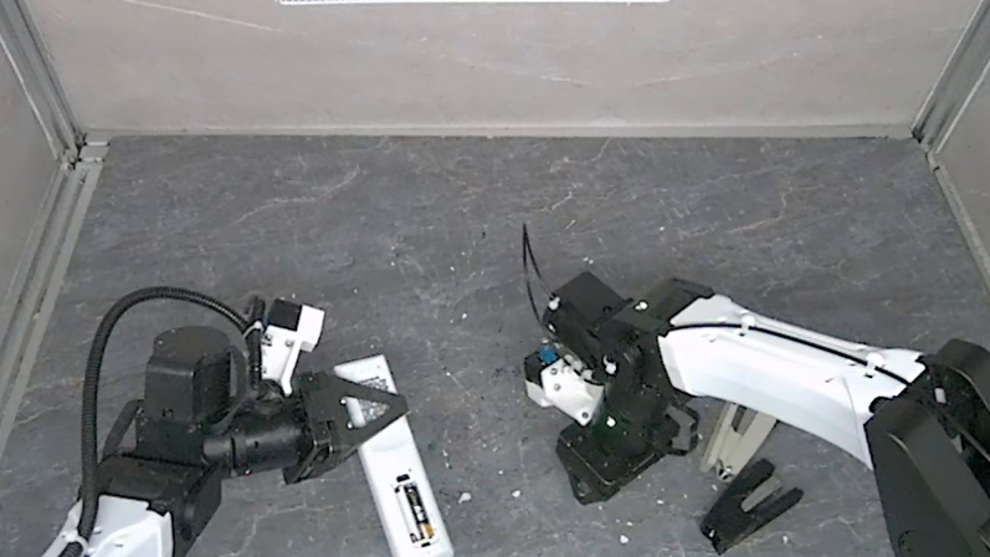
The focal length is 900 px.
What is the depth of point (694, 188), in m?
1.18
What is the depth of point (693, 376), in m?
0.65
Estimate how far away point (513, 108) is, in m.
1.23
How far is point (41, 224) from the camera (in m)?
1.20
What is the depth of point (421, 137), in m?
1.23
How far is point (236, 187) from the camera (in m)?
1.17
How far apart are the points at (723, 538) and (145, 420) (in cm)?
54.7
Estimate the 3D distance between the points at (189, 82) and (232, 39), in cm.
9.6
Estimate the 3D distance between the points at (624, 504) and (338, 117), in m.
0.64
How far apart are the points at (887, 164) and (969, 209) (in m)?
0.12
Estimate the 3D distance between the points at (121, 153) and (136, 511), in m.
0.73
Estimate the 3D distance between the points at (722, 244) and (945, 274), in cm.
26.5
